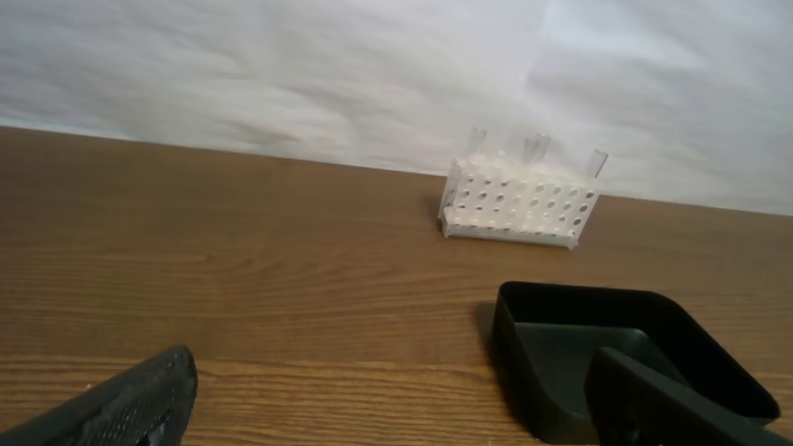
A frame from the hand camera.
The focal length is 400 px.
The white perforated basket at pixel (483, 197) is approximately ten centimetres in width.
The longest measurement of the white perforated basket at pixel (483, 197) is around eighteen centimetres.
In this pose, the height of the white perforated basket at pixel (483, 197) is nine centimetres.
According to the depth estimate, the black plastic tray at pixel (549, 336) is thirty-seven centimetres from the camera.
